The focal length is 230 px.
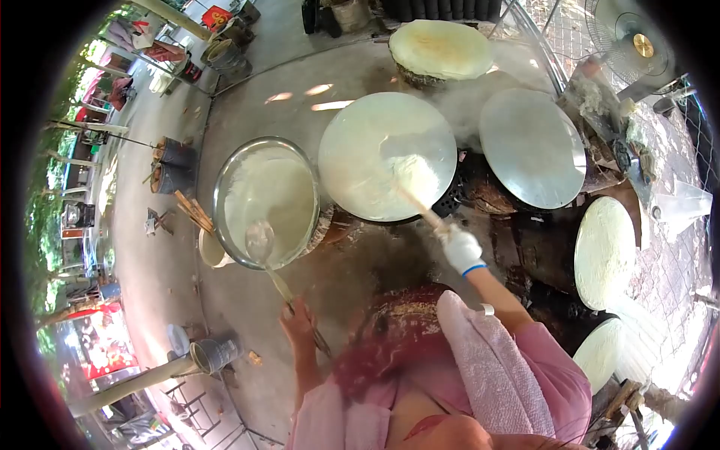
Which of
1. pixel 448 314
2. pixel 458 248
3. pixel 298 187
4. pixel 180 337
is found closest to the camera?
pixel 448 314

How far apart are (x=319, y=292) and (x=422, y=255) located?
689 mm

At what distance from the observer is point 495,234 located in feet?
4.188

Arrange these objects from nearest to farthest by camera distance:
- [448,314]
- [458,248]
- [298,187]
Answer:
1. [448,314]
2. [458,248]
3. [298,187]

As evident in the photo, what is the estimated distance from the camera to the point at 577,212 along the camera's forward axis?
1.781ft

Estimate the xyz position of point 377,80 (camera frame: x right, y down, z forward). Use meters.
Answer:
(-0.002, -1.189, 1.430)

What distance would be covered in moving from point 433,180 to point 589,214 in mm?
534

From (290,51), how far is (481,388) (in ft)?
7.884

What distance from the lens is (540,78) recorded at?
3.904 feet

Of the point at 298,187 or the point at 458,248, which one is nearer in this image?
the point at 458,248

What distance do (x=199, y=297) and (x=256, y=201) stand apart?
1.596 m

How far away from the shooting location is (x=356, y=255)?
54.51 inches

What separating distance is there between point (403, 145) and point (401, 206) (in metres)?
0.172

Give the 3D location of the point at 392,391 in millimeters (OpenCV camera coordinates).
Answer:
(18, 185, 237)

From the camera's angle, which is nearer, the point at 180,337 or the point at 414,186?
the point at 414,186

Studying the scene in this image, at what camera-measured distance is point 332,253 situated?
1.414 m

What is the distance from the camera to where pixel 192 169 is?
1.535m

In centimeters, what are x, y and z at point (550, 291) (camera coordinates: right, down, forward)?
(77.0, 22.8, 79.4)

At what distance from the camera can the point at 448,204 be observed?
0.802 meters

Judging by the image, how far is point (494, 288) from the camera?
1.480 ft

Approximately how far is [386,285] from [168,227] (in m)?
2.249

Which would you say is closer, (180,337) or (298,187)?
(298,187)

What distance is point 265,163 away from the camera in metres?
0.862
